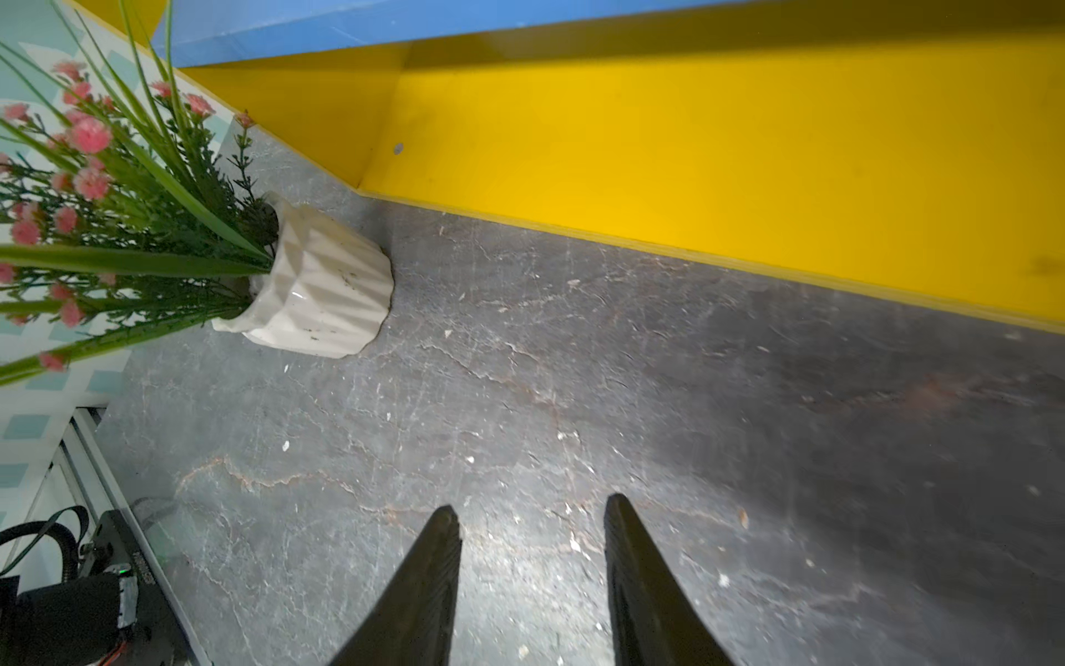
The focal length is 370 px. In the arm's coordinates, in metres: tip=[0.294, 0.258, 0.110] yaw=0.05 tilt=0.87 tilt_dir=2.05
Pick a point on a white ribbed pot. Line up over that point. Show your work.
White ribbed pot: pixel (316, 311)
Spot straight below the gripper: (614, 495)
Offset right in the picture ≈ -0.166 m
Offset up in the picture ≈ 0.093 m
Picture right, in the arm's axes = (cos(yaw), sin(yaw)) = (cos(0.05), sin(0.05)) = (0.999, 0.050)
Picture up, in the arm's axes = (-sin(yaw), cos(yaw)) = (-0.050, 0.999)
Move = offset right · picture right + offset up · picture up = -0.166 · (0.999, 0.050) + 0.093 · (-0.050, 0.999) = (-0.170, 0.085) m
Target = tip + move = (0.294, 0.258) + (-0.170, 0.085) = (0.124, 0.343) m
Distance to move = √((-0.170)² + 0.085²) = 0.190 m
Lined up before the move (within 0.02 m)? 0.190 ≥ 0.02, so no
